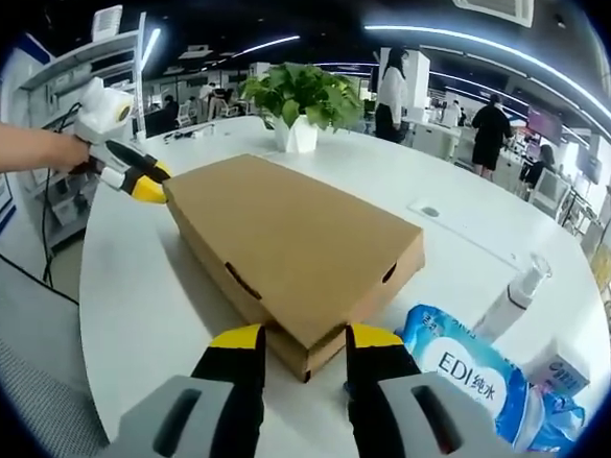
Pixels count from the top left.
Q: The spot at x=379, y=151 closer than 510 millimetres to the lens?
A: Nope.
Q: How far away does the spot at x=331, y=350 sit from the point where this was shot? [mm] No need to be exact.
A: Maybe 119 millimetres.
Q: I'd like the distance from the camera to the spot at x=211, y=290. [mm] No need to be exact.
A: 228 millimetres or so.
